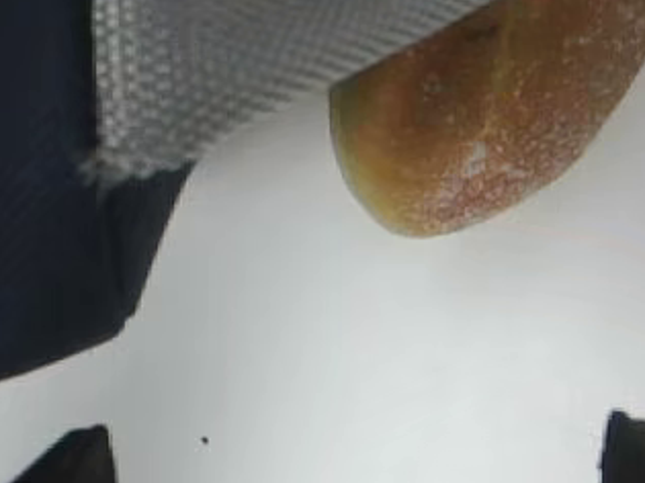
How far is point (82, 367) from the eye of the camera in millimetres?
309

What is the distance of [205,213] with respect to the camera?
0.294m

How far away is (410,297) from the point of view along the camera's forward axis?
0.276 m

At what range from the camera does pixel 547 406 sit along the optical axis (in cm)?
26.5

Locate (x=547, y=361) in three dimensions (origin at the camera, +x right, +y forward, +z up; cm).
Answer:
(6.0, 26.6, -3.2)

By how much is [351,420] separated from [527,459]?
50mm

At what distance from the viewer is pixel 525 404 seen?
26.7 cm

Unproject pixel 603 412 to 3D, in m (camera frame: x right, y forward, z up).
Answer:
(0.074, 0.260, -0.045)

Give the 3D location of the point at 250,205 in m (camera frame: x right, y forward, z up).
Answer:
(-0.021, 0.290, 0.010)

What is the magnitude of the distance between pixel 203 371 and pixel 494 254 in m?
0.092

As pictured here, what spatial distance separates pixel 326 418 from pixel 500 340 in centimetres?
5.4

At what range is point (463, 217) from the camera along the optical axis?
0.221 m

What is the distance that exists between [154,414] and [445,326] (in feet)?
0.303

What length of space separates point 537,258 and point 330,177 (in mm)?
61

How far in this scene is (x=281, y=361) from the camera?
287mm

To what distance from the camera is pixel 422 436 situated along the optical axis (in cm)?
27.5

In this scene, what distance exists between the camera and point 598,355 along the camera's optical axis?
261mm

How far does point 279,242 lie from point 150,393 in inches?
2.43
